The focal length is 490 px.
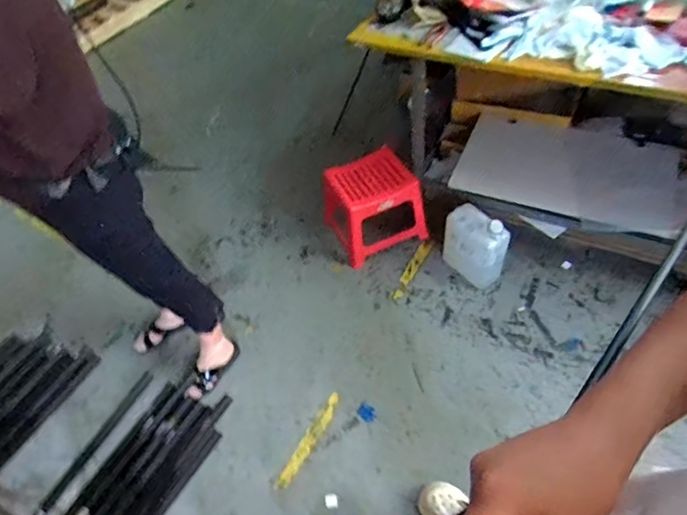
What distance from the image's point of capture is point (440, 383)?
1.42 metres

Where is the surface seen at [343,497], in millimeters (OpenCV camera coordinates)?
(-1, 623, 1266)

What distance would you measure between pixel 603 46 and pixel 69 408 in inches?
66.69

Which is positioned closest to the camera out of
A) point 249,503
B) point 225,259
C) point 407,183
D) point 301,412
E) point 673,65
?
point 673,65

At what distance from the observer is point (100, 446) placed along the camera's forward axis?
4.764ft

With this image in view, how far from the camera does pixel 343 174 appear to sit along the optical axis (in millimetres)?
1584

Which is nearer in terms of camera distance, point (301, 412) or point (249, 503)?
point (249, 503)

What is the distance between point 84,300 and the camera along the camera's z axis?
189.9 centimetres

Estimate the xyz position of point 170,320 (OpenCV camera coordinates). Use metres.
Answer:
(-0.547, 0.200, 1.546)

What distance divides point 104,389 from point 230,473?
0.75 m

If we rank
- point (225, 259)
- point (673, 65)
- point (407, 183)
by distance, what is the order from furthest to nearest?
point (225, 259) > point (407, 183) > point (673, 65)

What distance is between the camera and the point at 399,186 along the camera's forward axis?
1568mm

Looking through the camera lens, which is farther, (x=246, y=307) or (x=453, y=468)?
(x=246, y=307)

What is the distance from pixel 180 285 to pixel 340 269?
597mm

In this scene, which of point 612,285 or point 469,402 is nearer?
point 469,402

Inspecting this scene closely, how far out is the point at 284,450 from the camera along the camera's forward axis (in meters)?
1.35

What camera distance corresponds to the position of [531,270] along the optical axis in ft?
5.08

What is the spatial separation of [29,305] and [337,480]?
138.7 cm

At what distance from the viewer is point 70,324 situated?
6.345ft

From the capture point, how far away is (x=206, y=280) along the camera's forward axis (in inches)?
70.92

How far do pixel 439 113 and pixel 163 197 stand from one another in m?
1.05

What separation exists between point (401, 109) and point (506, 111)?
24.65 inches

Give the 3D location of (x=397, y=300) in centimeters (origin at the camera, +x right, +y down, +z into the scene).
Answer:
(17.8, 13.9, 159.5)
